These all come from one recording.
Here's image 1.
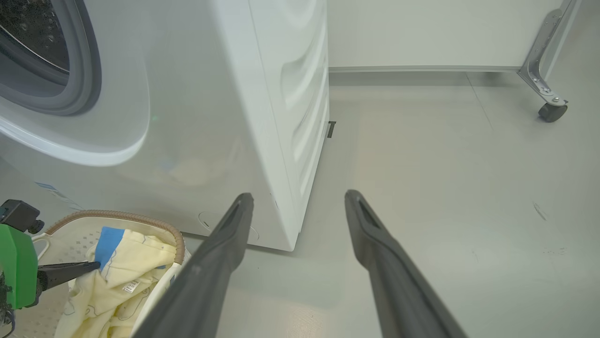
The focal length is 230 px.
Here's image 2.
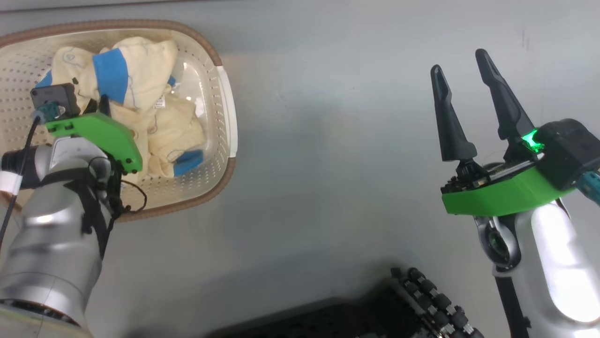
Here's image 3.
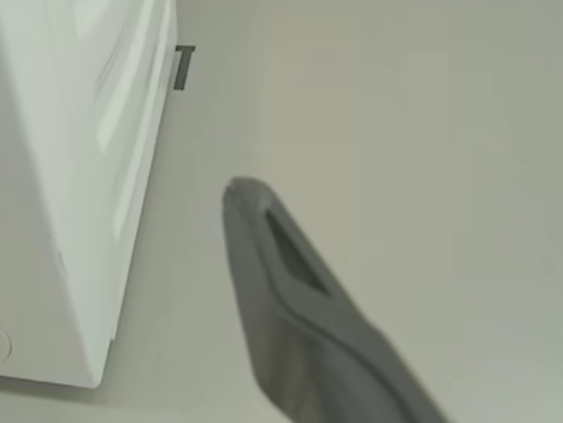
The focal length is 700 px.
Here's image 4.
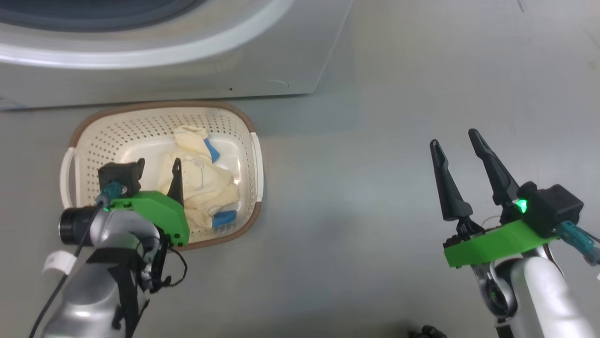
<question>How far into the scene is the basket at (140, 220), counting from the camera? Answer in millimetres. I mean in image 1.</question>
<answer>Looks like 379 millimeters.</answer>
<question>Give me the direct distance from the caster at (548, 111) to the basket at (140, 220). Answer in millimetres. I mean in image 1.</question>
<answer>I'd say 991 millimeters.</answer>
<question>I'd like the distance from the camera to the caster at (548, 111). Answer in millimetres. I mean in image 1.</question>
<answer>About 597 millimeters from the camera.</answer>
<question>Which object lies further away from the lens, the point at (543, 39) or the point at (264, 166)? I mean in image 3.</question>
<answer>The point at (543, 39) sits farther back.</answer>
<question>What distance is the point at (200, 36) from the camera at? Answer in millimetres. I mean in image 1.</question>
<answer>It's about 158 millimeters away.</answer>
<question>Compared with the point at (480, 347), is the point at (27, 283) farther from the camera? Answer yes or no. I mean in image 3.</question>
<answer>no</answer>
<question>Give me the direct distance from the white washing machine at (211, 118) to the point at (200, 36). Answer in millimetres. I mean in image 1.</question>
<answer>About 72 millimeters apart.</answer>
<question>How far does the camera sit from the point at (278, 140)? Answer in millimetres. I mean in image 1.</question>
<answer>Somewhere near 270 millimeters.</answer>
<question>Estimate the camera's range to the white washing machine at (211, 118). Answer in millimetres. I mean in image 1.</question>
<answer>Approximately 213 millimeters.</answer>
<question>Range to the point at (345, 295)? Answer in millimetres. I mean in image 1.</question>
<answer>Around 383 millimeters.</answer>
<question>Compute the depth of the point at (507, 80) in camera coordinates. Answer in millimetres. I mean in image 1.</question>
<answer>The depth is 763 millimeters.</answer>
